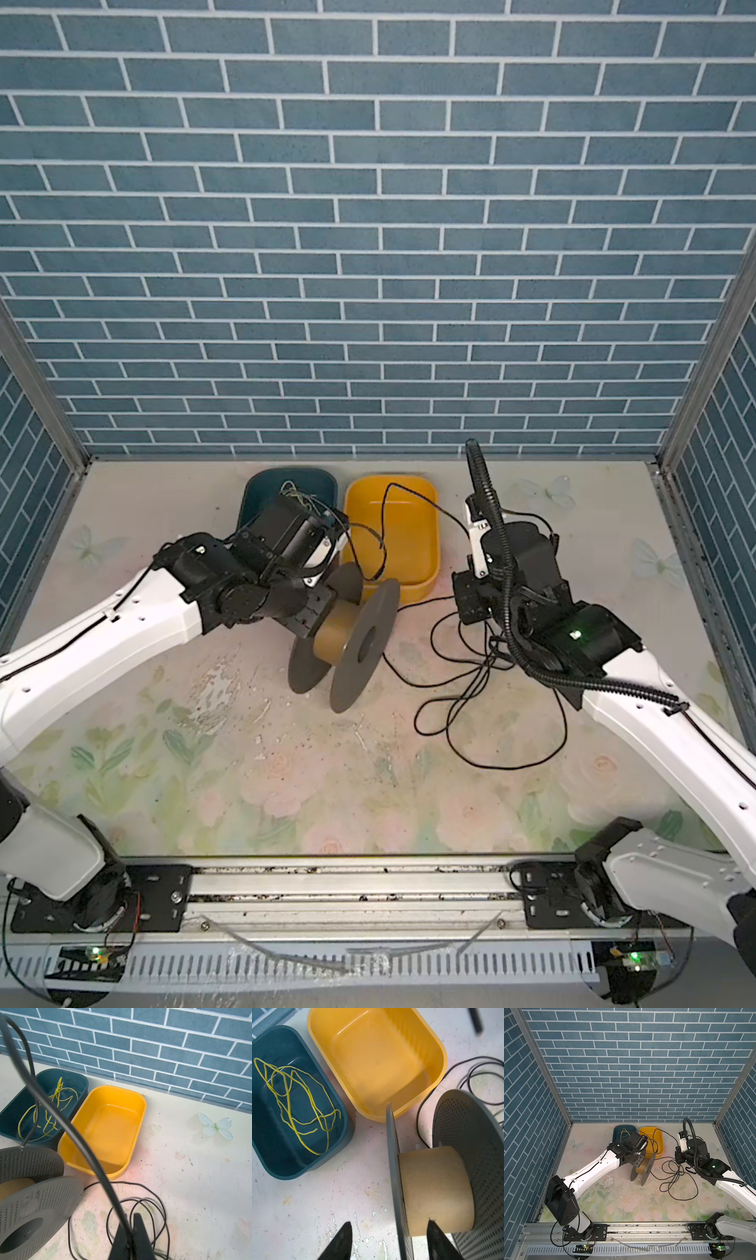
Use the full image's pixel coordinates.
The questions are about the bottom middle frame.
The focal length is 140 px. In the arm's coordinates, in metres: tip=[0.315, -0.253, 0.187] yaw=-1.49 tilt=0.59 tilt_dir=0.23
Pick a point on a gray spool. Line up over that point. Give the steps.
Gray spool: pixel (436, 1189)
Spot straight below the gripper: (395, 1185)
Error right in the image ≈ 0.041 m
Error up in the image ≈ 0.018 m, after correcting for the viewing angle (in raw pixels, the point is below the landing spot)
Image right, in the arm's axes = (cos(yaw), sin(yaw)) = (cos(-1.49), sin(-1.49)) = (0.081, -0.997)
Image up, in the arm's axes = (-sin(yaw), cos(yaw)) = (0.997, 0.081)
Move = error right × image right + error up × image up = 0.041 × (0.081, -0.997) + 0.018 × (0.997, 0.081) = (0.021, -0.039) m
Goal = tip + move = (0.315, -0.253) + (0.021, -0.039) = (0.336, -0.292) m
Distance to move = √(0.021² + (-0.039)²) = 0.044 m
Lined up before the move (within 0.02 m)? 0.044 ≥ 0.02, so no
